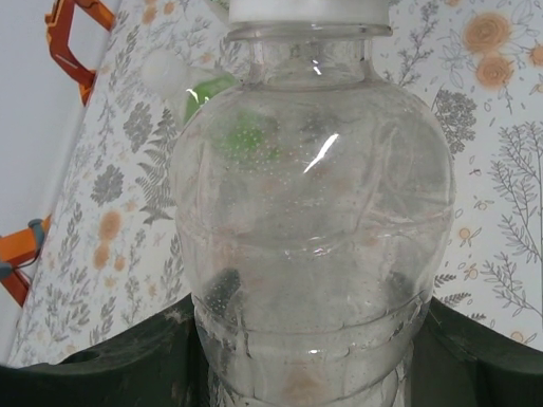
Sweeping your eyes across from the right edge, would the white cap at column 163, row 71 be seen before or after the midpoint?
Answer:
after
Drag the white cap at column 163, row 71 horizontally toward the nearest side edge of the frame. Which of its sides is at the front, right or left?
Answer:
left
With focus locked on the bottle at column 313, row 187, does the white cap at column 163, row 71 sit in front of the focus or behind the focus?
Answer:
behind the focus
